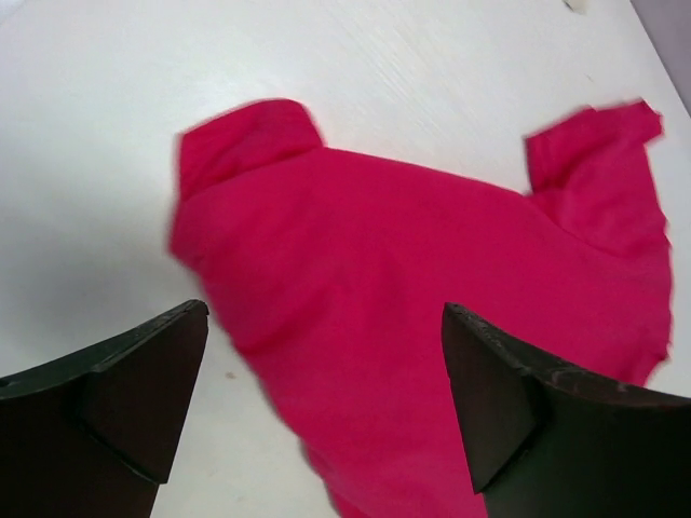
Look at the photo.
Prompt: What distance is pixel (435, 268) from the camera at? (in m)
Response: 0.351

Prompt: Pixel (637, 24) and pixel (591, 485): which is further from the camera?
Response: pixel (637, 24)

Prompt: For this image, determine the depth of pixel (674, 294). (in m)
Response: 0.475

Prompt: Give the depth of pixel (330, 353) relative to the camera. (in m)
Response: 0.324

